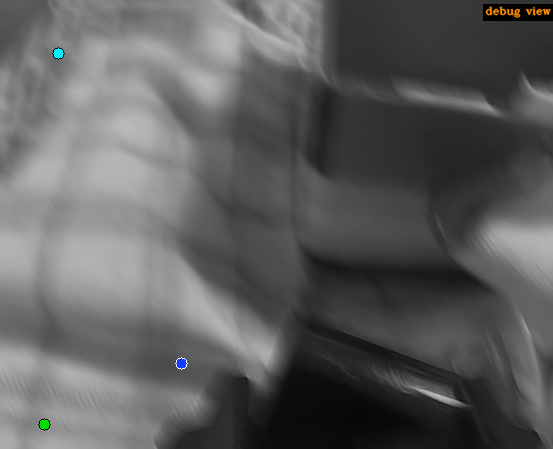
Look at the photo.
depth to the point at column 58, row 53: 35.3 centimeters.
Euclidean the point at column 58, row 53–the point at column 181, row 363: 29.7 centimeters.
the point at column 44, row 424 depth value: 15.7 centimeters.
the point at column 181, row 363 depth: 18.3 centimeters.
